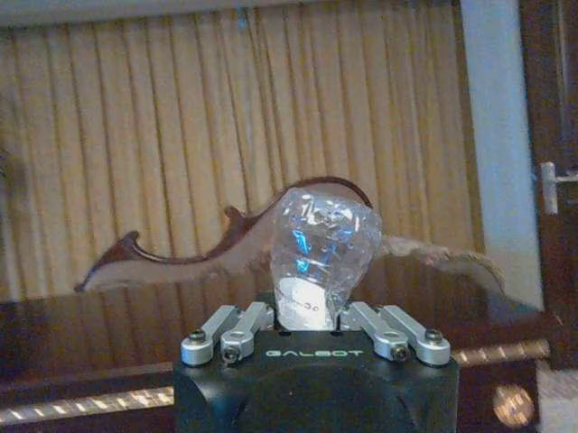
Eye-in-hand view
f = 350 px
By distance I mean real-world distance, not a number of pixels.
**dist the point at (17, 220) to the point at (226, 53)?**
It comes to 1.85 m.

**dist the point at (341, 36) to the point at (164, 52)?**
It comes to 1.25 m.

**dist the point at (403, 295) to the point at (167, 238)?**
It comes to 2.18 m.

**Farther one, the point at (475, 49) or the point at (341, 36)?**
The point at (341, 36) is deeper.

**The point at (226, 53) or the point at (403, 295): which one is nearer the camera?**
The point at (403, 295), it seems.

**How far does the point at (167, 238) lie from the point of view of this shot?**
About 2.47 m.

**What's the distance to the point at (17, 220) from the camera position?**
Around 2.41 m.

